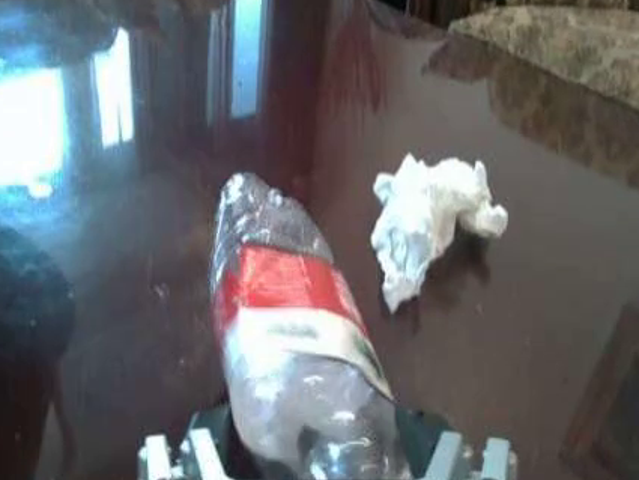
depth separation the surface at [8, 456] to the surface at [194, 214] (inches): 5.8
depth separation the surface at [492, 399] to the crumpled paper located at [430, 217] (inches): 1.9
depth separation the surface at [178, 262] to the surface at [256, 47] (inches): 12.8
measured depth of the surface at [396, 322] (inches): 11.2
